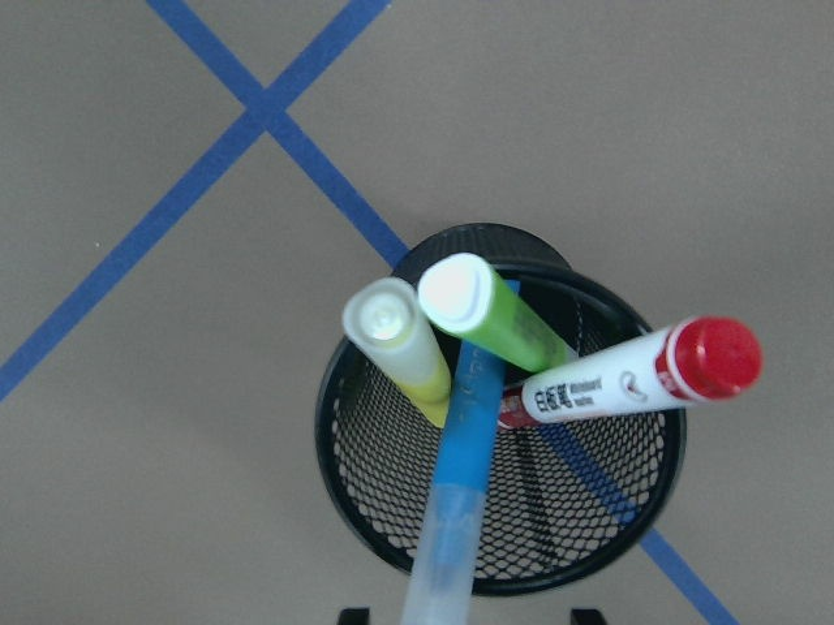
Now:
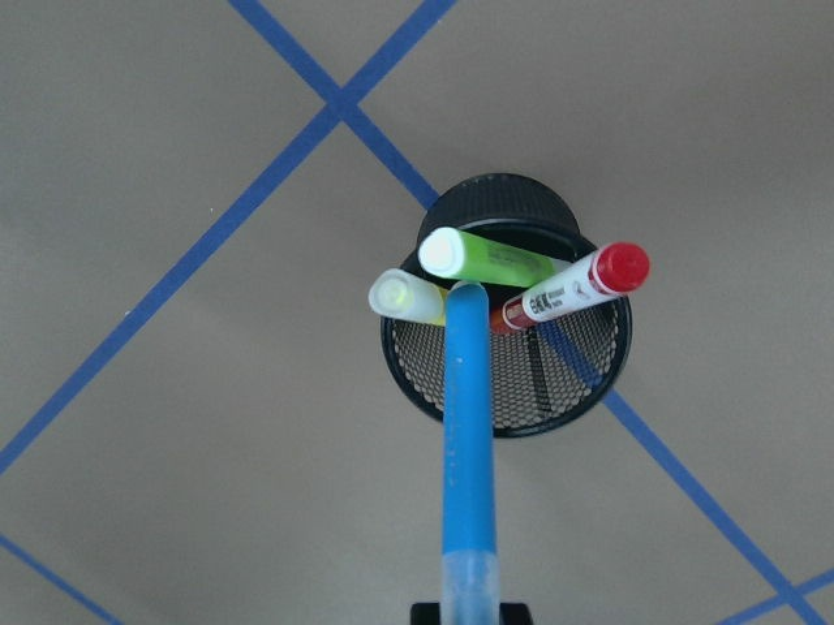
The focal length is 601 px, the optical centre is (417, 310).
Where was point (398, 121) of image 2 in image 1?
[337, 132]
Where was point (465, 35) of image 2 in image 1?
[422, 23]
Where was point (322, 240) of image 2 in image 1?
[240, 285]
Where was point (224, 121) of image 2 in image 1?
[115, 130]
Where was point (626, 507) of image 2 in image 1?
out of view
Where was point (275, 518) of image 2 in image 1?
out of view
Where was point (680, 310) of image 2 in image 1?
hidden
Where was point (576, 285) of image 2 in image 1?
moved
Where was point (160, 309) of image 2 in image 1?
[28, 376]
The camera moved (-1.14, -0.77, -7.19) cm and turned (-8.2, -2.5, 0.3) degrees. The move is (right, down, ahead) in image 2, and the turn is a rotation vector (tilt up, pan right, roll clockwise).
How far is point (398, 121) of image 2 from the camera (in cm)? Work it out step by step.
In image 1: (337, 132)
Lens distortion: small
Without the rotation = (337, 132) rotated by (8.2, 2.5, -0.3) degrees = (359, 35)
Disparity in y = 35 − 121 = -86 px
Pixels from centre = 35 − 310 = -275 px
Depth = (focal length × move down − pixels from centre × move ahead) / disparity = (601 × (-0.77) − (-275) × (-7.19)) / (-86) = (-462.77 − 1977.25) / (-86) = -2440.02 / (-86) = 28.4 cm
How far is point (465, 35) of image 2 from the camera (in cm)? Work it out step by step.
In image 1: (422, 23)
Lens distortion: small
Without the rotation = (422, 23) rotated by (8.2, 2.5, -0.3) degrees = (448, -92)
Disparity in y = -92 − 35 = -127 px
Pixels from centre = -92 − 310 = -402 px
Depth = (focal length × move down − pixels from centre × move ahead) / disparity = (601 × (-0.77) − (-402) × (-7.19)) / (-127) = (-462.77 − 2890.38) / (-127) = -3353.15 / (-127) = 26.4 cm
